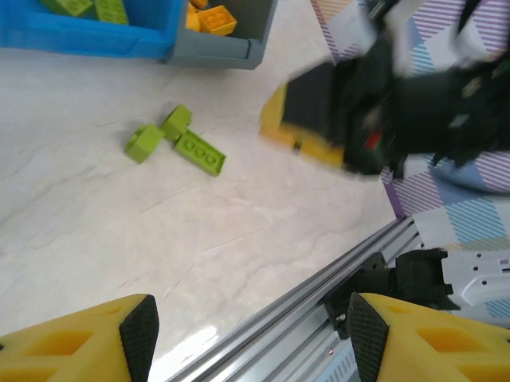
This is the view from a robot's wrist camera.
From the lime brick seen at (190,146), how far is the grey bin seen at (237,51)? Round it. 6 inches
